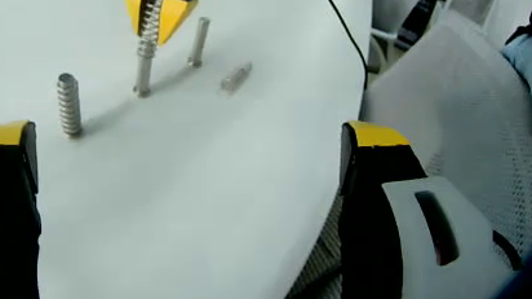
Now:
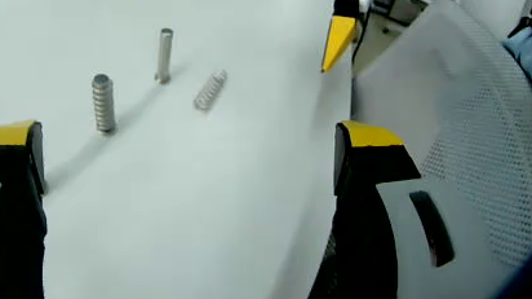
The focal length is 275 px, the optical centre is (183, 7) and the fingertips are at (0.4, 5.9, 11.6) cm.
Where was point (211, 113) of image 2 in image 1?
[234, 96]
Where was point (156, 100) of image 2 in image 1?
[185, 82]
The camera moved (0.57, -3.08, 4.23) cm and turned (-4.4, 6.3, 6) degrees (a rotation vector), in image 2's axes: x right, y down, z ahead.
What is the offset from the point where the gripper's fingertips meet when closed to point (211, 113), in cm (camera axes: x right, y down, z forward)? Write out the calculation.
Same point in image 1: (234, 96)
Lens distortion: small
Without the rotation = (234, 96) rotated by (4.4, -6.3, -6) degrees = (210, 68)
Disparity in y = 68 - 113 = -45 px
Pixels from centre = 68 - 7 = 61 px
Depth = (focal length * move down - pixels from centre * move ahead) / disparity = (275 * (-3.08) - 61 * 4.23) / (-45) = (-847 - 258.03) / (-45) = -1105.03 / (-45) = 24.6 cm
Right of the camera: about 2.6 cm
Down from the camera: about 10.0 cm
Offset = (right, down, depth) - fingertips = (2.6, 10.0, 24.6) - (0.4, 5.9, 11.6) = (2.2, 4.1, 13.0) cm
Is that point where the fingertips would close? no
